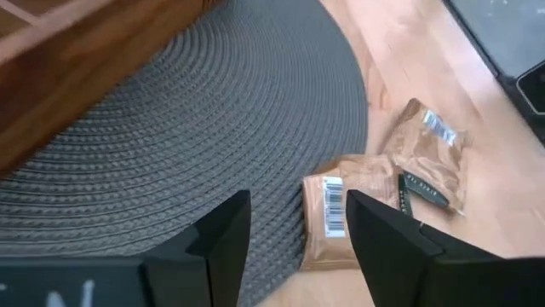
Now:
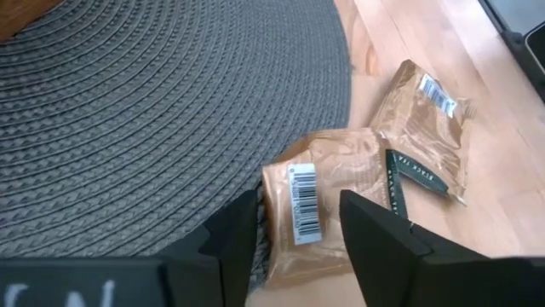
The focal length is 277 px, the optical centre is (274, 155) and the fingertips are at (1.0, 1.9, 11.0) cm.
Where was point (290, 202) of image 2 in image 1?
[323, 204]
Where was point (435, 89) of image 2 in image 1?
[437, 122]
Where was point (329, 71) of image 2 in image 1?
[350, 106]
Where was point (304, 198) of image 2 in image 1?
[333, 202]
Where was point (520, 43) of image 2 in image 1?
[512, 85]
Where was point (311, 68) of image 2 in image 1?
[336, 104]
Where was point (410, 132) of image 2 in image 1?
[416, 156]
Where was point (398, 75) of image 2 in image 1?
[407, 110]
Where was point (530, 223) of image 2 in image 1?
[523, 235]
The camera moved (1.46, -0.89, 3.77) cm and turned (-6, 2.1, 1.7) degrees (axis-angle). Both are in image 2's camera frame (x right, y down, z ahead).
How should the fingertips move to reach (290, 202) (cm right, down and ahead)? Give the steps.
Same point in image 1: (323, 204)
Lens distortion: small
With the camera's turn undone = (323, 204) rotated by (6, -2.1, -1.7) degrees = (313, 173)
Shift in y = 173 - 202 = -29 px
Pixels from centre = 173 - 155 = 18 px
Depth = (focal length * move down - pixels from centre * move ahead) / shift = (277 * (-0.89) - 18 * 3.77) / (-29) = (-246.53 - 67.86) / (-29) = -314.39 / (-29) = 10.8 cm
Right of the camera = (x - centre x) * depth / focal length = (290 - 274) * 10.8 / 277 = 0.6 cm
Down from the camera = (y - centre y) * depth / focal length = (202 - 155) * 10.8 / 277 = 1.8 cm
Offset = (right, down, depth) - fingertips = (0.6, 1.8, 10.8) - (1.0, 1.9, 11.0) = (-0.4, -0.1, -0.2) cm
Between the fingers? yes
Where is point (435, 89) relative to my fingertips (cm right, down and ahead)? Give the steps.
Same point in image 1: (437, 122)
Lens distortion: small
With the camera's turn undone = (437, 122) rotated by (6, -2.1, -1.7) degrees = (425, 88)
Shift in x = 425 - 435 = -10 px
Pixels from centre = 425 - 274 = 151 px
Depth = (focal length * move right - pixels from centre * move ahead) / shift = (277 * 1.46 - 151 * 3.77) / (-10) = (404.42 - 569.27) / (-10) = -164.85 / (-10) = 16.5 cm
Right of the camera = (x - centre x) * depth / focal length = (435 - 274) * 16.5 / 277 = 9.6 cm
Down from the camera = (y - centre y) * depth / focal length = (89 - 155) * 16.5 / 277 = -3.9 cm
Offset = (right, down, depth) - fingertips = (9.6, -3.9, 16.5) - (1.0, 1.9, 11.0) = (8.6, -5.8, 5.5) cm
Between the fingers? no
